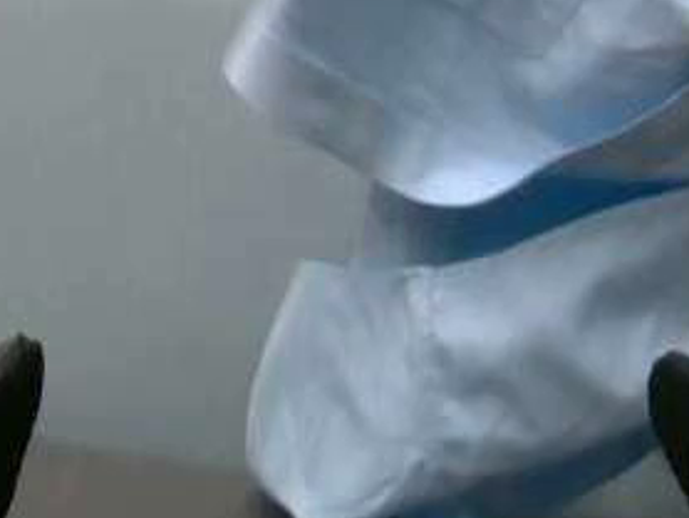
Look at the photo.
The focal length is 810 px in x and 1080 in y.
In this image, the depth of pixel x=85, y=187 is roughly 70.7 cm.
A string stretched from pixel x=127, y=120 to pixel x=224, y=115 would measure 8.5 cm.
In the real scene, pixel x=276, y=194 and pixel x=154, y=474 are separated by 21.1 cm, point to point.
